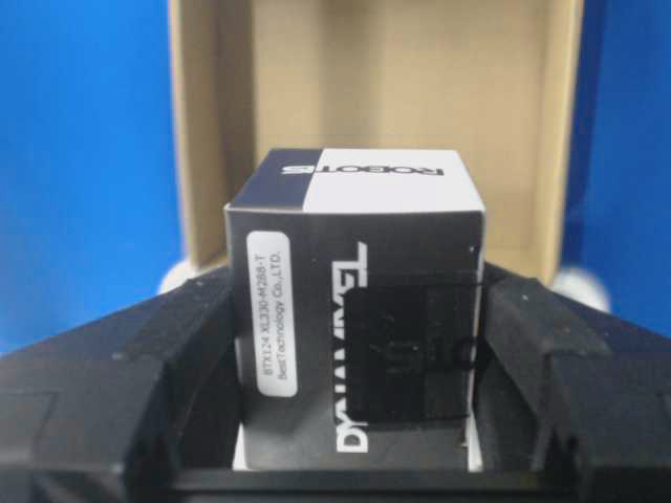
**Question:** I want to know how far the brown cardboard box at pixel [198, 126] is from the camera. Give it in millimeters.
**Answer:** 415

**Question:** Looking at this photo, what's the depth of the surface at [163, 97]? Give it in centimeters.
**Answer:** 46.1

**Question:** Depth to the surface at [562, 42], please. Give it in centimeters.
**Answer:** 37.4

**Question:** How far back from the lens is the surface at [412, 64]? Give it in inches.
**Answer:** 17.0

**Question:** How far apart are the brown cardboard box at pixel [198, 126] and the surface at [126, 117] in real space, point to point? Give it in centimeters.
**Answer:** 8.2

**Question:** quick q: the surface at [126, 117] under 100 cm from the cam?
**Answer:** Yes

